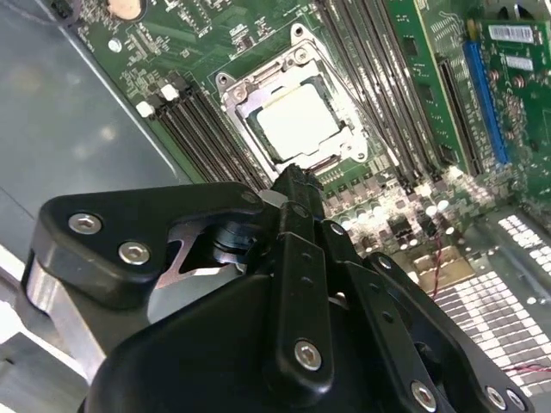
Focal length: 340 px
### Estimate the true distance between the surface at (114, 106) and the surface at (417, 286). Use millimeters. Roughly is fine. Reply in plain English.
Going straight from the surface at (114, 106) to the surface at (417, 286) covers 207mm.

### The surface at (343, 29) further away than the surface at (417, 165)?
no

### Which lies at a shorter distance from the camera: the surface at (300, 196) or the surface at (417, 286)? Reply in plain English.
The nearer to the camera, of the surface at (300, 196) and the surface at (417, 286), is the surface at (417, 286).

